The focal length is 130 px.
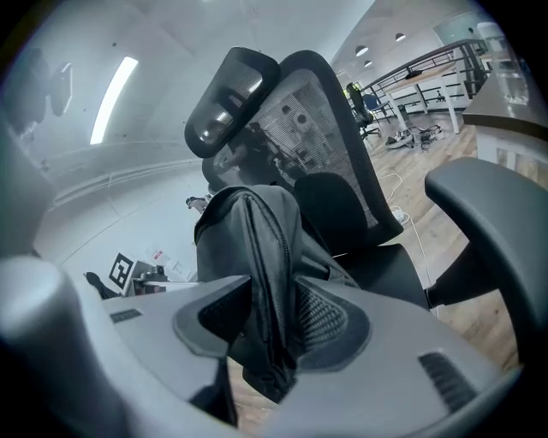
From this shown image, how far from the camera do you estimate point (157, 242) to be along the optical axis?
6.728 feet

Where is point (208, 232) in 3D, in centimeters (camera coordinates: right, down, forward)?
(-7.2, 1.9, 13.4)

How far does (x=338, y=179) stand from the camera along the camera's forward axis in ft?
0.92

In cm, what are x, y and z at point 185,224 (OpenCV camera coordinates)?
(-226.8, 23.2, 294.6)

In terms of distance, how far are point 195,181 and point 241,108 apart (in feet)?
15.71

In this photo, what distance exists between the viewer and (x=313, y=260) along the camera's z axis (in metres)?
0.12

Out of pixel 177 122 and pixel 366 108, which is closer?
pixel 366 108

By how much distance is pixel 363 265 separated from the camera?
342 mm

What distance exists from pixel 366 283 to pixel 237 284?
38.9cm

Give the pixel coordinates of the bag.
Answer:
(249, 230)

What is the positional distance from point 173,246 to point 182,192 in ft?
6.17

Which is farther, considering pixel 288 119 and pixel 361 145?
pixel 288 119

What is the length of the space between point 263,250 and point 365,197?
28.2 cm

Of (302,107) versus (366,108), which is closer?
(302,107)

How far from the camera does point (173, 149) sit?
332.1 centimetres

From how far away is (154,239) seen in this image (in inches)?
80.53

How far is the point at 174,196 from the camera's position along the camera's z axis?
3.08 m

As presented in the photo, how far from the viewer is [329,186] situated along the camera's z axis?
0.30 meters
